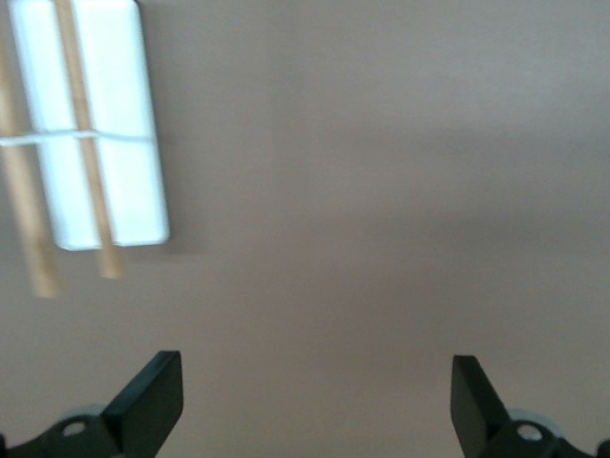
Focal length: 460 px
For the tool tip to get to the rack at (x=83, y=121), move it 7.7 inches to the left, 4.4 inches up and 7.9 inches forward.
